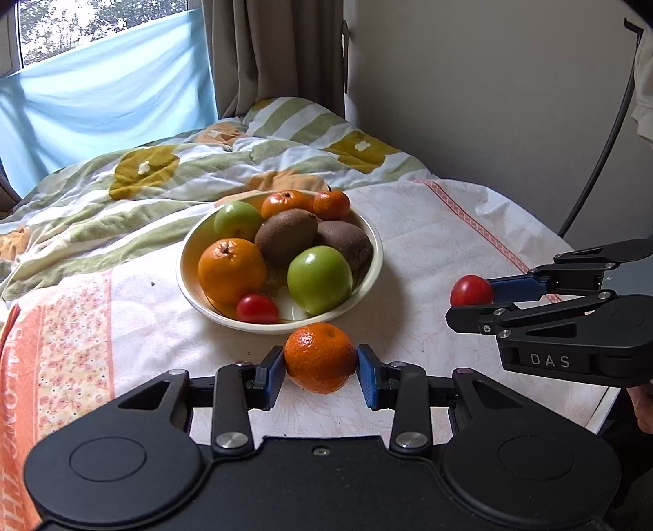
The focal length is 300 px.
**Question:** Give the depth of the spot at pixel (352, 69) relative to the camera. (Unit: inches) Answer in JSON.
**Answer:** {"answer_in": 45.6}

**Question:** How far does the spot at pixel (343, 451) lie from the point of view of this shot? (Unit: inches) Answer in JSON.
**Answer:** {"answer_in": 2.4}

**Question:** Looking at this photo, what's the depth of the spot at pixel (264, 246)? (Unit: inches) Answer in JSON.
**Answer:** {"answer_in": 10.7}

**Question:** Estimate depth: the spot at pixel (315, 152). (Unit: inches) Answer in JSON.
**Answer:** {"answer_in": 32.2}

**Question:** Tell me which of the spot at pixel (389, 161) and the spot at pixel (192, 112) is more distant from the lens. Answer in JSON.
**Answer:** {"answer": "spot at pixel (192, 112)"}

